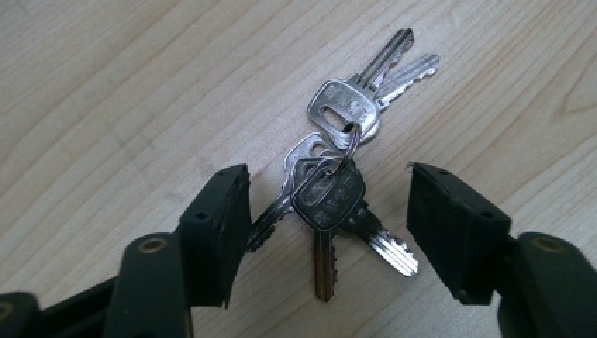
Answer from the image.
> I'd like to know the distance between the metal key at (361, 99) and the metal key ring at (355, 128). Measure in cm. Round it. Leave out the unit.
1
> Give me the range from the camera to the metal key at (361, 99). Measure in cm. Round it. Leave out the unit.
12
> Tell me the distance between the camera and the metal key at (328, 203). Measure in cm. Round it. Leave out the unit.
11
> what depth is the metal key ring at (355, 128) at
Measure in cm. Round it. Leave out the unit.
11
